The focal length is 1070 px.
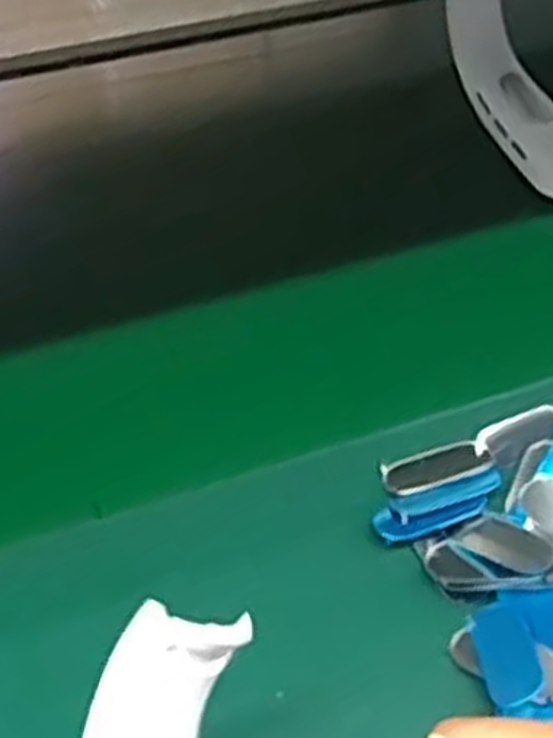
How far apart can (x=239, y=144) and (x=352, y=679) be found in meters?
0.436

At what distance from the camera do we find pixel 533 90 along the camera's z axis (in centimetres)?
75.7

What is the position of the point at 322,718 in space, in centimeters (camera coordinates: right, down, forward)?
(2.0, 15.5, 45.8)

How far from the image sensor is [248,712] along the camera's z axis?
1.514 feet

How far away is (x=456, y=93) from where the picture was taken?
0.766m

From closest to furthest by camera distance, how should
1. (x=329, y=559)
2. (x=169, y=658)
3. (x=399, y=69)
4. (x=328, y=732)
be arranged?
1. (x=169, y=658)
2. (x=328, y=732)
3. (x=329, y=559)
4. (x=399, y=69)

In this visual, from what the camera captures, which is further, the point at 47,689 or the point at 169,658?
the point at 47,689

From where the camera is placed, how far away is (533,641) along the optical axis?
0.457 metres

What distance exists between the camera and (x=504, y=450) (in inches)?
21.52

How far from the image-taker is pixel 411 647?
473 millimetres

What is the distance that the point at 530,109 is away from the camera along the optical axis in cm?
74.8

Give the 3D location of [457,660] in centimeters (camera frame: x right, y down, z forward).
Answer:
(8.2, 13.1, 46.5)

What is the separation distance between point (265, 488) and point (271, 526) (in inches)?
0.84

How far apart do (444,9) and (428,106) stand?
75 mm

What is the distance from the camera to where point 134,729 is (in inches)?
13.85

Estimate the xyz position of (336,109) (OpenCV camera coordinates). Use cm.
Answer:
(4.4, -17.8, 76.5)

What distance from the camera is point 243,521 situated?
514 mm

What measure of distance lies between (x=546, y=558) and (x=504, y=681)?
67 mm

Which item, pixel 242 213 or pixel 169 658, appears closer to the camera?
pixel 169 658

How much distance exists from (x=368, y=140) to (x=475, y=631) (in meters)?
0.406

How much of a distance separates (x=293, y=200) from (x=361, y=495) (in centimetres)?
31.9

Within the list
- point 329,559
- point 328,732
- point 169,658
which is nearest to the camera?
point 169,658
